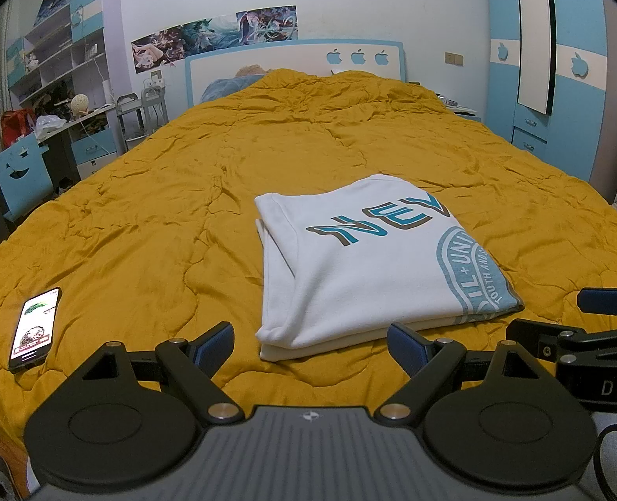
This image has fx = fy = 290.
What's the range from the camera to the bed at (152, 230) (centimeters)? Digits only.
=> 41.3
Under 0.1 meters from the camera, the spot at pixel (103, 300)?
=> No.
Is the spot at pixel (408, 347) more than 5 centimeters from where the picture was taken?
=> Yes.
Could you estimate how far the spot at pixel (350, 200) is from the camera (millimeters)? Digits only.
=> 419
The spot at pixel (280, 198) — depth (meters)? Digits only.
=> 0.391
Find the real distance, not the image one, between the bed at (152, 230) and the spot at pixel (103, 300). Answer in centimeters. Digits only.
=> 16.8
